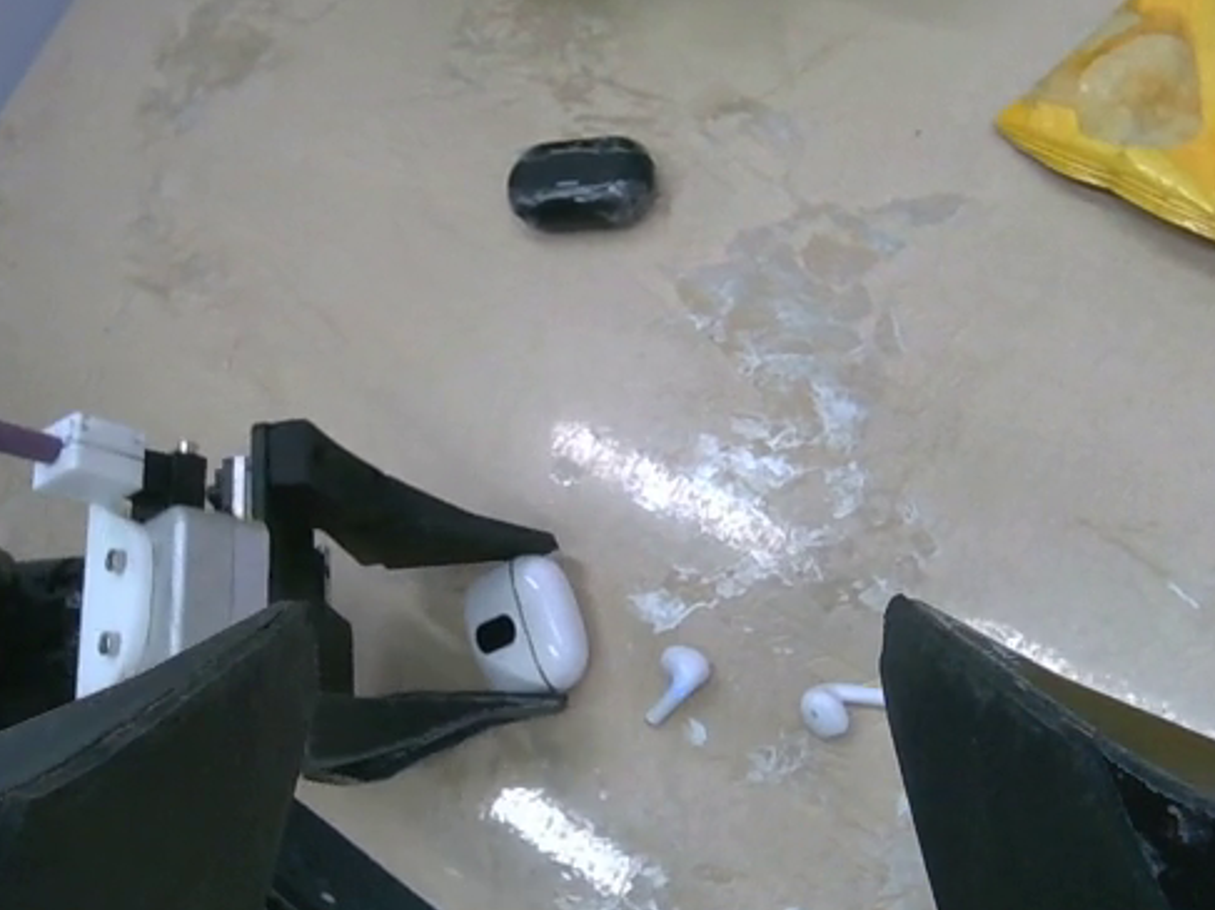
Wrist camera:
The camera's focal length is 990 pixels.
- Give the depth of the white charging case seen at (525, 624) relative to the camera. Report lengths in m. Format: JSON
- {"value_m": 0.363}
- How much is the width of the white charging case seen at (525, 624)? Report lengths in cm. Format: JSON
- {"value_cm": 4.3}
